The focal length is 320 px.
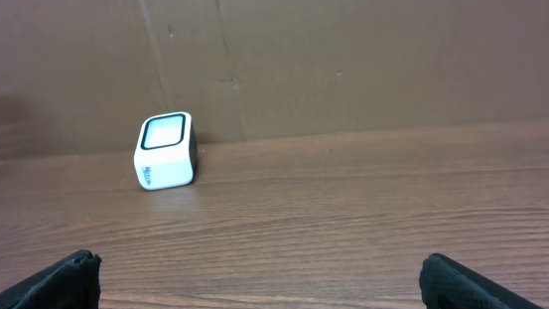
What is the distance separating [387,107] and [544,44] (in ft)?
0.826

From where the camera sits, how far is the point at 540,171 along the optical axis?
425mm

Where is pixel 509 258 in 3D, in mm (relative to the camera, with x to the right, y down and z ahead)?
(225, 100, 310)

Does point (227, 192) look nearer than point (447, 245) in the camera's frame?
No

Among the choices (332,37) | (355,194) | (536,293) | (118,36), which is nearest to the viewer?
(536,293)

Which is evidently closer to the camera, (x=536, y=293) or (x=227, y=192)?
(x=536, y=293)

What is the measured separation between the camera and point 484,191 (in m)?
0.405

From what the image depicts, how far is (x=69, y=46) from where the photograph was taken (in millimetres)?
618

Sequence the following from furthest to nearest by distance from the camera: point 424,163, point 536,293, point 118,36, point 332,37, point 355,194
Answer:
point 118,36 → point 332,37 → point 424,163 → point 355,194 → point 536,293

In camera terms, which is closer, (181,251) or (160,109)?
(181,251)

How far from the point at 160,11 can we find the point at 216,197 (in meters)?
0.352

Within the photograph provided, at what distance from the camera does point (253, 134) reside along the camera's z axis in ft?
2.132

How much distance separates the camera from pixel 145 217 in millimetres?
458

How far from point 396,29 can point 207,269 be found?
46.7 centimetres

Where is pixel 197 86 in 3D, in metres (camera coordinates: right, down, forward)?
(-0.150, -0.131, 0.620)

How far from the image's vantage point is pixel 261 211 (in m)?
0.432

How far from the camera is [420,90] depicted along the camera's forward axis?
569 mm

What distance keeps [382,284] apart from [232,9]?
1.570 ft

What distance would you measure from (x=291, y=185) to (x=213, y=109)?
0.253 meters

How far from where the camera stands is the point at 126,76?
0.630m

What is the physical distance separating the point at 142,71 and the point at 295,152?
338mm

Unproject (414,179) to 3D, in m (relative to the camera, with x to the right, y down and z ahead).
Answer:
(0.193, 0.034, 0.448)

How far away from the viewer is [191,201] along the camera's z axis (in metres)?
0.479
